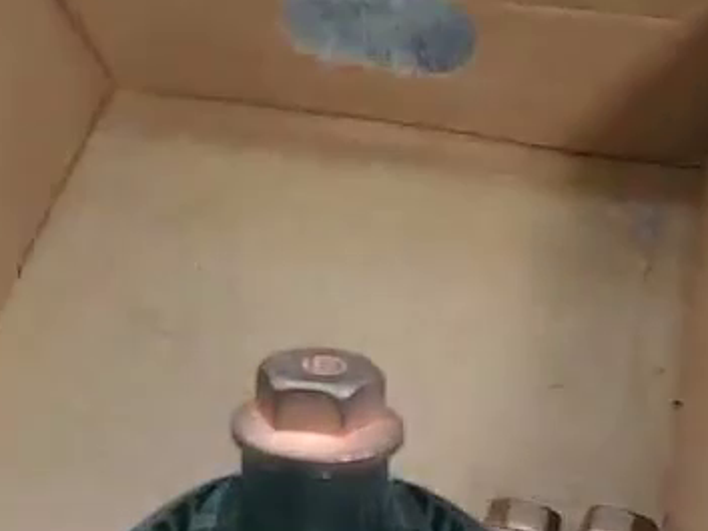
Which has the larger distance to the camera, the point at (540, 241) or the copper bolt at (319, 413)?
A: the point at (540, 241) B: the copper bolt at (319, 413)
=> A
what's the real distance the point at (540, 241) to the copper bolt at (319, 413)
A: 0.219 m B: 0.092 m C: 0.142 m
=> C
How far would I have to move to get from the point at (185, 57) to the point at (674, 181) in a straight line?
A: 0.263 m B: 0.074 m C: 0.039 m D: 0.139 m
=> D
